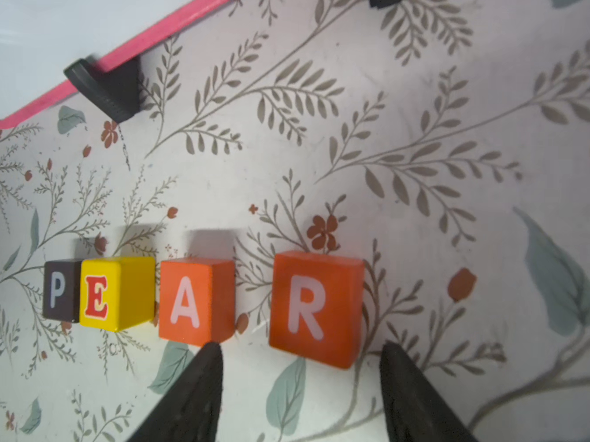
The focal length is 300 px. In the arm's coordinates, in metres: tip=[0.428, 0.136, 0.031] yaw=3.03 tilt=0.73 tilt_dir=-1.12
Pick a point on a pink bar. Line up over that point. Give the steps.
Pink bar: pixel (118, 57)
Where the gripper would land: (304, 362)
Error right in the picture ≈ -0.089 m
Error up in the picture ≈ 0.115 m
Picture right, in the arm's axes = (cos(yaw), sin(yaw)) = (cos(3.03), sin(3.03)) = (-0.994, 0.111)
Picture up, in the arm's axes = (-sin(yaw), cos(yaw)) = (-0.111, -0.994)
Move = error right * picture right + error up * picture up = -0.089 * (-0.994, 0.111) + 0.115 * (-0.111, -0.994) = (0.076, -0.124) m
Goal = tip + move = (0.428, 0.136) + (0.076, -0.124) = (0.504, 0.012) m
Length of the move = sqrt(0.076^2 + (-0.124)^2) = 0.145 m
Lined up to begin with (within 0.02 m)? 0.145 >= 0.02, so no
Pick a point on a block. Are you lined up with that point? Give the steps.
Block: pixel (118, 280)
Where the gripper would land: (304, 362)
Error right in the picture ≈ -0.091 m
Error up in the picture ≈ 0.019 m
Picture right, in the arm's axes = (cos(yaw), sin(yaw)) = (cos(3.03), sin(3.03)) = (-0.994, 0.111)
Picture up, in the arm's axes = (-sin(yaw), cos(yaw)) = (-0.111, -0.994)
Move = error right * picture right + error up * picture up = -0.091 * (-0.994, 0.111) + 0.019 * (-0.111, -0.994) = (0.088, -0.029) m
Goal = tip + move = (0.428, 0.136) + (0.088, -0.029) = (0.516, 0.107) m
Length of the move = sqrt(0.088^2 + (-0.029)^2) = 0.093 m
Lined up (within 0.02 m)? 0.093 >= 0.02, so no
